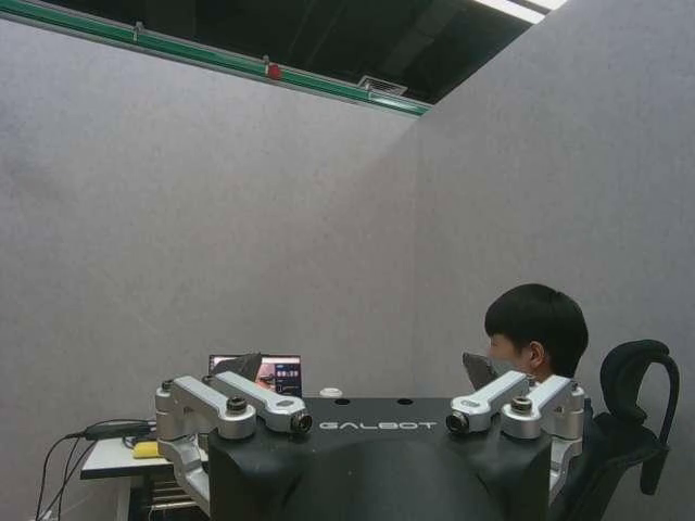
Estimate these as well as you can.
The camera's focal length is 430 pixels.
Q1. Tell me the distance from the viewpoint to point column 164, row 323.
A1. 5.4 ft.

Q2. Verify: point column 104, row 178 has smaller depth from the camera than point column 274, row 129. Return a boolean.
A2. True

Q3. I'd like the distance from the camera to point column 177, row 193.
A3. 5.7 ft.

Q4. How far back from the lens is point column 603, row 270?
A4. 3.8 ft.

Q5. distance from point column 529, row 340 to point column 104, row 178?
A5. 5.2 ft.

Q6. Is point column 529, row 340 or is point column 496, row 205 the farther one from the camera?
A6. Point column 496, row 205.

